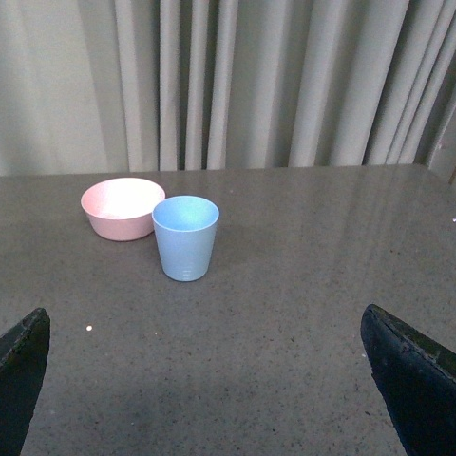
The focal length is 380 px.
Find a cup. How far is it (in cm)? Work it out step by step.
Pixel: (184, 218)
Opposite edges: (185, 196), (185, 280)
Apparent size = 280 - 196 = 84 px
Physical size: about 10.2 cm
Depth = focal length * physical size / apparent size = 380 * 10.2 / 84 = 46.1 cm
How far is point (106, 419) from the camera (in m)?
0.315
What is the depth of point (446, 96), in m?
0.643
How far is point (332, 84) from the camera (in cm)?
64.0
